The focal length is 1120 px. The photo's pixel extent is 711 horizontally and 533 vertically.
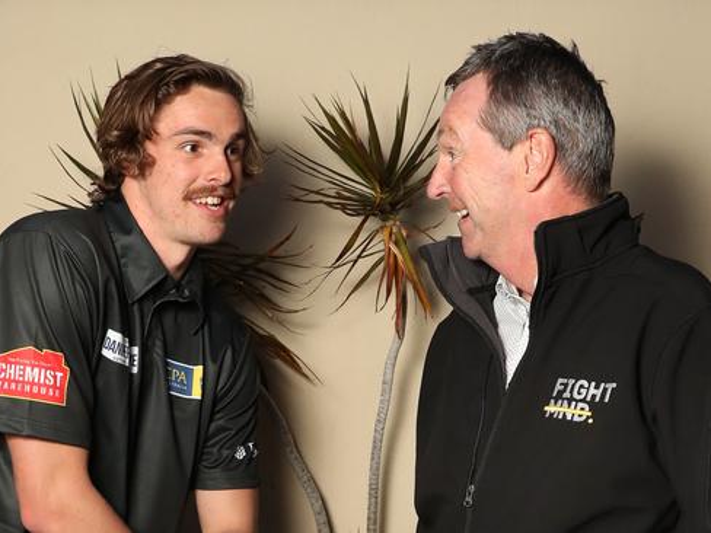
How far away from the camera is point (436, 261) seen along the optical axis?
252cm

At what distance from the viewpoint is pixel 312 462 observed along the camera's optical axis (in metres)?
3.61

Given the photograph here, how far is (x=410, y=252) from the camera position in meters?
3.50

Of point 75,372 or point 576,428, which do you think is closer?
point 576,428

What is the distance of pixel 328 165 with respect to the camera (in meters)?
3.61

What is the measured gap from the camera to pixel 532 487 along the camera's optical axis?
6.57 feet

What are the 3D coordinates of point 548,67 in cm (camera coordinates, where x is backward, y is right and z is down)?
(-222, 39, -40)

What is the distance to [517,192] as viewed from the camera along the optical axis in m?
2.21

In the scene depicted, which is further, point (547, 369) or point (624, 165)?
point (624, 165)

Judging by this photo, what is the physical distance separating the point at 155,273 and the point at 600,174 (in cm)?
106

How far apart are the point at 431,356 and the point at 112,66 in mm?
1669

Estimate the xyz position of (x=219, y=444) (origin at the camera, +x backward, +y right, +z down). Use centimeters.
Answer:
(-290, -35, 46)

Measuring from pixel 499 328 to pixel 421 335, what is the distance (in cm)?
119

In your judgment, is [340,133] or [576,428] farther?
[340,133]

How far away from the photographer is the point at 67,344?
2.39m

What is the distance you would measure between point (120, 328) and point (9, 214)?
1.36 meters

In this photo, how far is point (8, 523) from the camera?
239cm

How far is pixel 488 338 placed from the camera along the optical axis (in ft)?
7.65

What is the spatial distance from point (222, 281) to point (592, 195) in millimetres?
1517

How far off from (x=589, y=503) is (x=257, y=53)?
2.16 meters

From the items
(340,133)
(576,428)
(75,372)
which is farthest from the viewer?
(340,133)

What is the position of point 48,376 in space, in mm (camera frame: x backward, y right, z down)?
(-2342, -641, 230)

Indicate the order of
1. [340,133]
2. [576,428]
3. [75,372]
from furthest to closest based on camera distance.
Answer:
1. [340,133]
2. [75,372]
3. [576,428]
